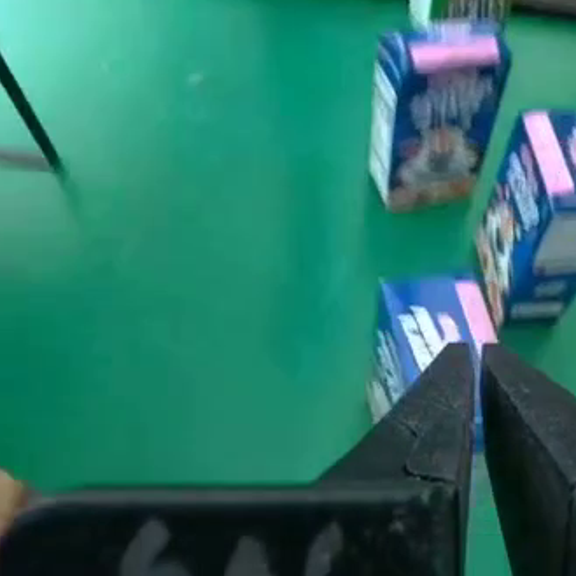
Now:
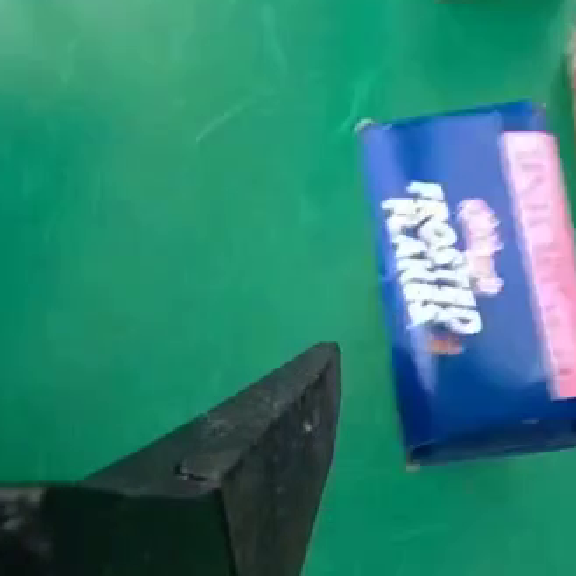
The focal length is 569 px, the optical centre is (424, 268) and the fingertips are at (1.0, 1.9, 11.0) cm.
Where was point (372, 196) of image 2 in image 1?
[390, 313]
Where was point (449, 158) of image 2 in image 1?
[426, 295]
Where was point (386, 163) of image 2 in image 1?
[393, 297]
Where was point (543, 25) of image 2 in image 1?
[459, 228]
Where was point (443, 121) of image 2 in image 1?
[420, 278]
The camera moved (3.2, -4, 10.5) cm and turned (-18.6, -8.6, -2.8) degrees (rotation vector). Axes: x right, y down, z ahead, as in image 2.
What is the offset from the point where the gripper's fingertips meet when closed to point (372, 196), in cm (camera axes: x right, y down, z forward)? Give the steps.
Match in image 1: (390, 313)
Lens distortion: small
Corrected for the turn = (390, 313) rotated by (18.6, 8.6, 2.8) degrees = (479, 125)
Shift in x = 479 - 372 = 107 px
Pixels from centre = 479 - 424 = 55 px
Depth = (focal length × move right - pixels from centre × move ahead) / shift = (569 × 3.2 - 55 × 10.5) / 107 = (1820.8 - 577.5) / 107 = 1243.3 / 107 = 11.6 cm
Right of the camera = (x - centre x) × depth / focal length = (372 - 424) × 11.6 / 569 = -1.1 cm
Down from the camera = (y - centre y) × depth / focal length = (196 - 268) × 11.6 / 569 = -1.5 cm
From the fingertips = (right, down, depth) - fingertips = (-1.1, -1.5, 11.6) - (1.0, 1.9, 11.0) = (-2.1, -3.4, 0.6) cm
Between the fingers? no
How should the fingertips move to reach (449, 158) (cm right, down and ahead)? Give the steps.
Match in image 1: (426, 295)
Lens distortion: small
Corrected for the turn = (426, 295) rotated by (18.6, 8.6, 2.8) degrees = (518, 107)
Shift in x = 518 - 449 = 69 px
Pixels from centre = 518 - 424 = 94 px
Depth = (focal length × move right - pixels from centre × move ahead) / shift = (569 × 3.2 - 94 × 10.5) / 69 = (1820.8 - 987) / 69 = 833.8 / 69 = 12.1 cm
Right of the camera = (x - centre x) × depth / focal length = (449 - 424) × 12.1 / 569 = 0.5 cm
Down from the camera = (y - centre y) × depth / focal length = (158 - 268) × 12.1 / 569 = -2.3 cm
From the fingertips = (right, down, depth) - fingertips = (0.5, -2.3, 12.1) - (1.0, 1.9, 11.0) = (-0.5, -4.2, 1.1) cm
Between the fingers? no
